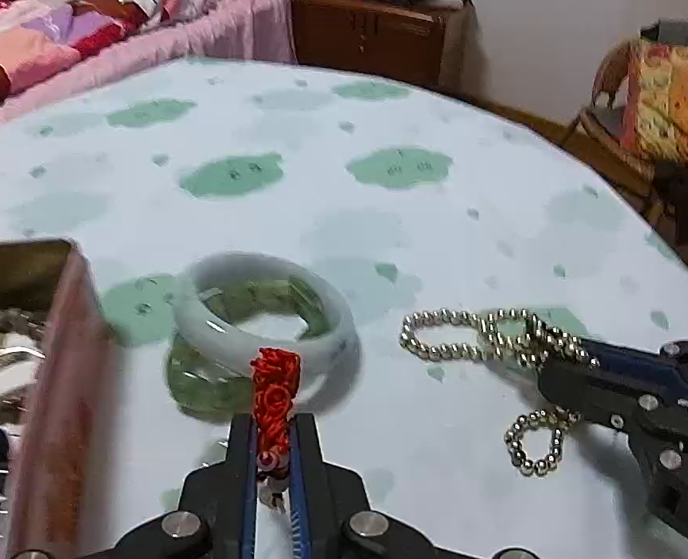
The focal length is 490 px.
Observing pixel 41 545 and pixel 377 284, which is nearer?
pixel 41 545

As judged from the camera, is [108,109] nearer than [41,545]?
No

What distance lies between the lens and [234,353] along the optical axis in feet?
0.526

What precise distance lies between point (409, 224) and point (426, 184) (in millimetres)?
45

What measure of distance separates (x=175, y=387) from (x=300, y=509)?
98mm

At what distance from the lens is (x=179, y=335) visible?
180 mm

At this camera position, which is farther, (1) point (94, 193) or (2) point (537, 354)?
(1) point (94, 193)

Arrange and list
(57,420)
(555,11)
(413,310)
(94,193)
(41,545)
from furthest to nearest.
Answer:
(555,11)
(94,193)
(413,310)
(57,420)
(41,545)

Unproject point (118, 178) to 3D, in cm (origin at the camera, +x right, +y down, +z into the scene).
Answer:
(-14.3, -6.7, 28.6)

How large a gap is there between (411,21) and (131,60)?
854 mm

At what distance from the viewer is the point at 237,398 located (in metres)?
0.170

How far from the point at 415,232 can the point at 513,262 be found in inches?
2.21

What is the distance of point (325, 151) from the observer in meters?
0.320

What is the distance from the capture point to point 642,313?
0.225 metres

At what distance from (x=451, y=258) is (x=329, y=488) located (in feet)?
0.586

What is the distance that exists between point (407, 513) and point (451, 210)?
7.10 inches

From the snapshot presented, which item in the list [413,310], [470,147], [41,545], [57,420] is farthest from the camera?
[470,147]

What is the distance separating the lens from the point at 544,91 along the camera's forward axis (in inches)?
66.49

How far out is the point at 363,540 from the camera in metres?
0.075

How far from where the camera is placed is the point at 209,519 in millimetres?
79

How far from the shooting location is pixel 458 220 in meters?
0.276

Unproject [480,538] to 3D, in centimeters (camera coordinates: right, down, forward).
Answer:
(5.0, 8.7, 14.6)

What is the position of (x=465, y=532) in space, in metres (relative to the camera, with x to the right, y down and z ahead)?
(0.044, 0.085, 0.148)
